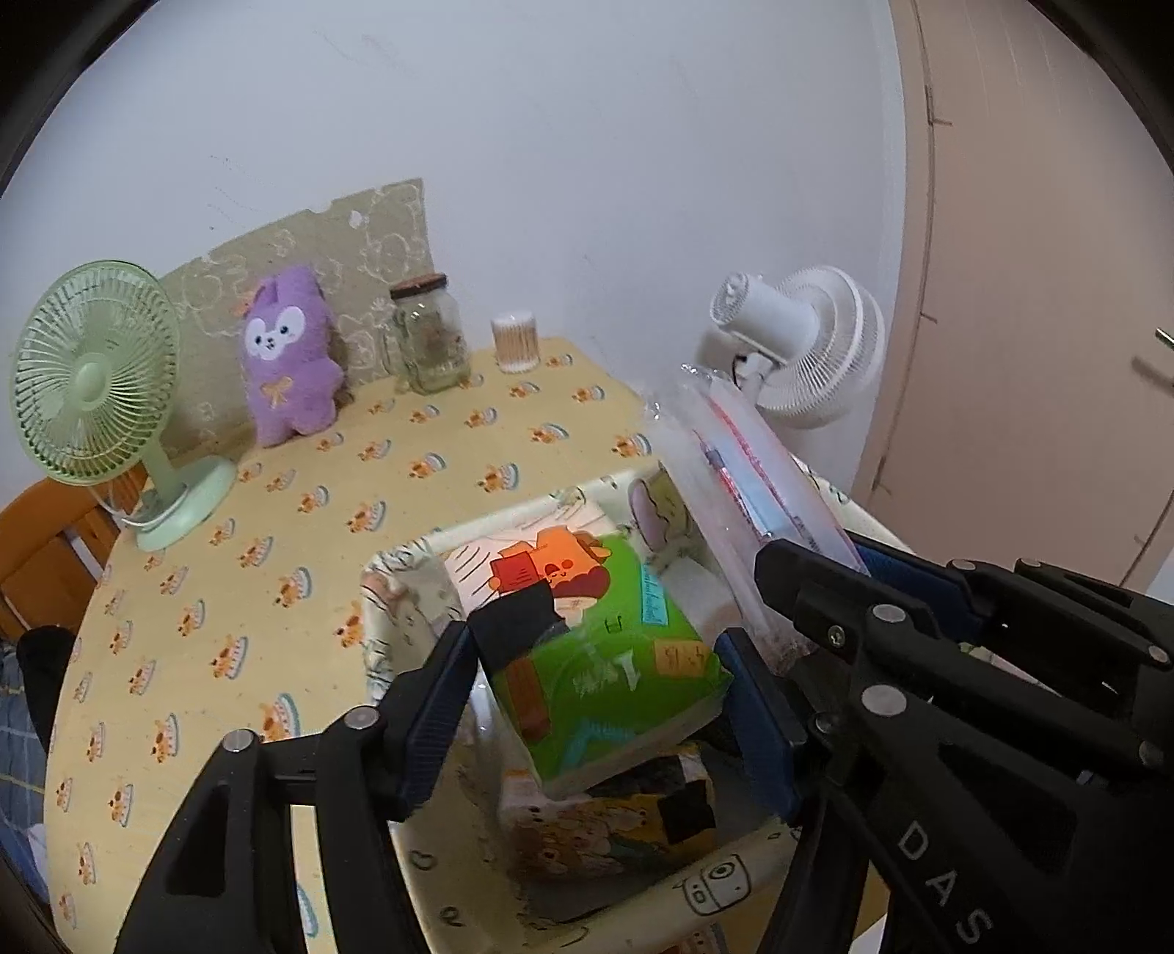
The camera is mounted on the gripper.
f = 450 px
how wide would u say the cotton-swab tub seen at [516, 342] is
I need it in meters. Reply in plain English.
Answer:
Measured across, the cotton-swab tub seen at [516, 342] comes to 0.057m.
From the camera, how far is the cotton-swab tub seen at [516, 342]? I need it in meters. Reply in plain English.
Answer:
The distance between the lens and the cotton-swab tub seen at [516, 342] is 0.534m.
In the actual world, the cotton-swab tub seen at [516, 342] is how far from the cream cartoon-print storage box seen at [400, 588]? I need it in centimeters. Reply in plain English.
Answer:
The cotton-swab tub seen at [516, 342] and the cream cartoon-print storage box seen at [400, 588] sit about 44.2cm from each other.
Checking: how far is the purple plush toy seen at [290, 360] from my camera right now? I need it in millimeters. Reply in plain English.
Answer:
The purple plush toy seen at [290, 360] sits 436mm from the camera.
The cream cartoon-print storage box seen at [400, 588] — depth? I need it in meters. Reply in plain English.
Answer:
The distance between the lens and the cream cartoon-print storage box seen at [400, 588] is 0.166m.
